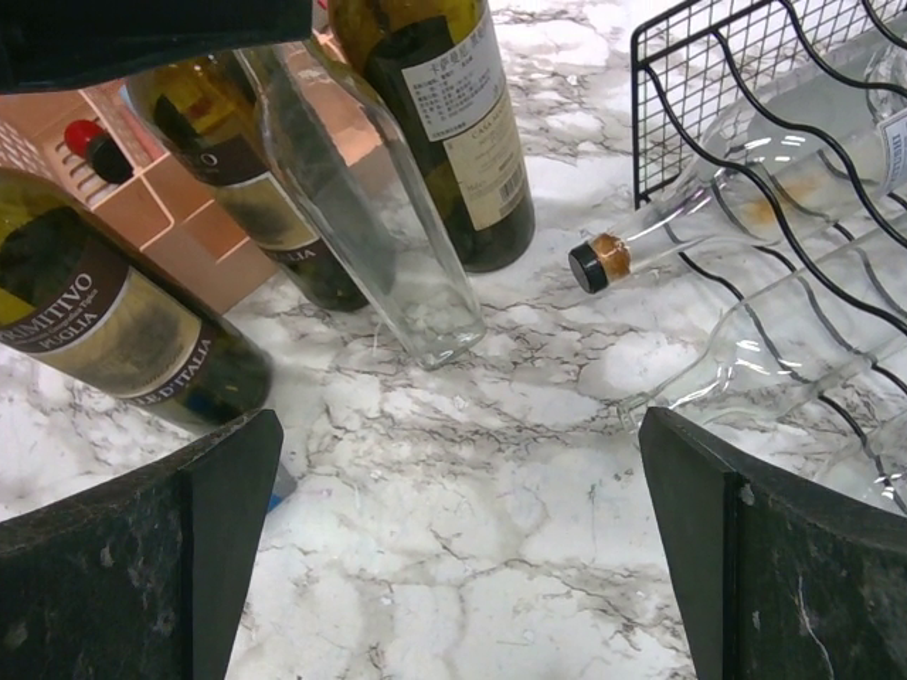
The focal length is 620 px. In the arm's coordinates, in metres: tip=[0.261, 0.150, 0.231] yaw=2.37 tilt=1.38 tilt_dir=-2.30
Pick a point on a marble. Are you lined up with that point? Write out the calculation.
Marble: pixel (461, 560)
Going straight down, the gripper lands at: (563, 564)
Offset right in the picture ≈ -0.057 m
Offset up in the picture ≈ 0.004 m
Picture right, in the arm's axes = (cos(yaw), sin(yaw)) = (cos(2.37), sin(2.37)) = (-0.717, 0.697)
Picture up, in the arm's axes = (-sin(yaw), cos(yaw)) = (-0.697, -0.717)
Move = offset right * picture right + offset up * picture up = -0.057 * (-0.717, 0.697) + 0.004 * (-0.697, -0.717) = (0.038, -0.043) m
Target = tip + move = (0.261, 0.150) + (0.038, -0.043) = (0.299, 0.107) m
Distance to move = sqrt(0.038^2 + (-0.043)^2) = 0.057 m
Lined up (within 0.02 m)? 0.057 >= 0.02, so no
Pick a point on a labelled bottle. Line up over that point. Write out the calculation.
Labelled bottle: pixel (14, 262)
Going straight down, the gripper lands at: (563, 564)
Offset right in the picture ≈ -0.201 m
Offset up in the picture ≈ 0.098 m
Picture right, in the arm's axes = (cos(yaw), sin(yaw)) = (cos(2.37), sin(2.37)) = (-0.717, 0.697)
Picture up, in the arm's axes = (-sin(yaw), cos(yaw)) = (-0.697, -0.717)
Move = offset right * picture right + offset up * picture up = -0.201 * (-0.717, 0.697) + 0.098 * (-0.697, -0.717) = (0.076, -0.210) m
Target = tip + move = (0.261, 0.150) + (0.076, -0.210) = (0.337, -0.060) m
Distance to move = sqrt(0.076^2 + (-0.210)^2) = 0.223 m
Lined up to begin with (within 0.02 m)? 0.223 >= 0.02, so no
